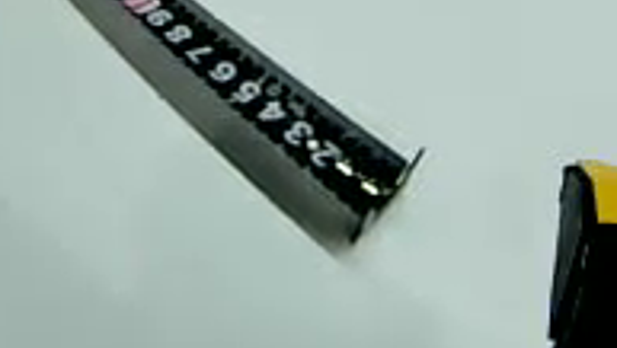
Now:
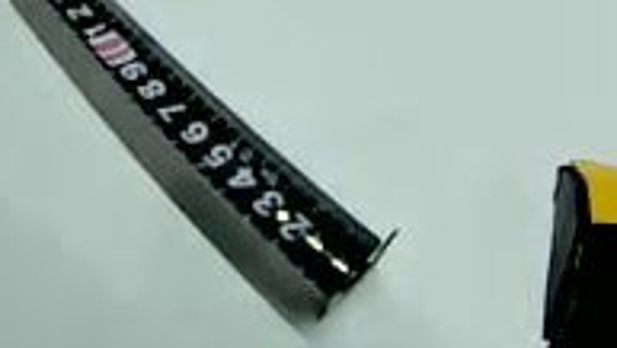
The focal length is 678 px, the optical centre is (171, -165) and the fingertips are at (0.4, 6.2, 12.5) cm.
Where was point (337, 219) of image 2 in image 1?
[364, 144]
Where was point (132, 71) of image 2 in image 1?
[159, 18]
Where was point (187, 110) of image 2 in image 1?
[213, 51]
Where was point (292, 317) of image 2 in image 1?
[325, 240]
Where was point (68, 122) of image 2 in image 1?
[97, 71]
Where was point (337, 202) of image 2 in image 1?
[364, 129]
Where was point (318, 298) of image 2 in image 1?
[351, 220]
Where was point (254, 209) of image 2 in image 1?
[285, 138]
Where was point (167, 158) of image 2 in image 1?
[197, 96]
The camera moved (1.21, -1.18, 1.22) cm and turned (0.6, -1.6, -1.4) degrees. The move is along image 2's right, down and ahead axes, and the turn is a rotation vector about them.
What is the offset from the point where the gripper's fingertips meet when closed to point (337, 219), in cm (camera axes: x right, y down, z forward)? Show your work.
Same point in image 1: (364, 144)
Lens distortion: too large to triangulate
Depth by eye ≈ 15.0 cm
Right of the camera ≈ 4.2 cm
Down from the camera ≈ 9.9 cm
From the fingertips = (right, down, depth) - fingertips = (4.2, 9.9, 15.0) - (0.4, 6.2, 12.5) = (3.8, 3.7, 2.5) cm
Would closing now pinch that exact spot? no
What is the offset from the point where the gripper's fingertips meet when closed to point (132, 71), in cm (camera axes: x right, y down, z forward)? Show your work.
Same point in image 1: (159, 18)
Lens distortion: too large to triangulate
Depth by eye ≈ 19.6 cm
Right of the camera ≈ -1.2 cm
Down from the camera ≈ 7.2 cm
From the fingertips = (right, down, depth) - fingertips = (-1.2, 7.2, 19.6) - (0.4, 6.2, 12.5) = (-1.6, 1.0, 7.1) cm
Would closing now pinch that exact spot? no
